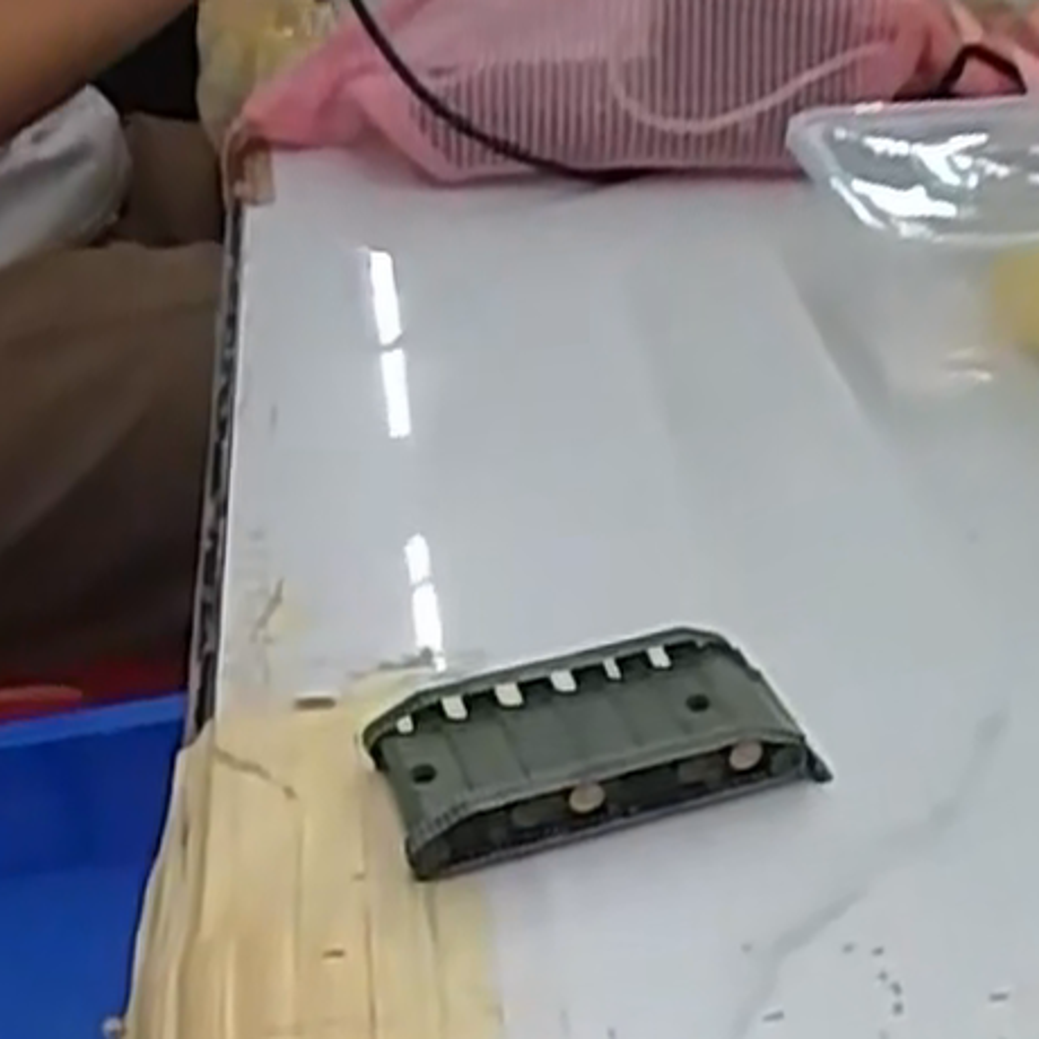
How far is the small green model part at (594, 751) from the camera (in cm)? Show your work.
Endpoints: (393, 798), (782, 701)
True span: about 9.2 cm
Span in pixels = sqrt((782 - 393)^2 + (798 - 701)^2) = 401 px
Focal length: about 1710 px
Distance = focal length * true span / span in pixels = 1710 * 9.2 / 401 = 39.2 cm
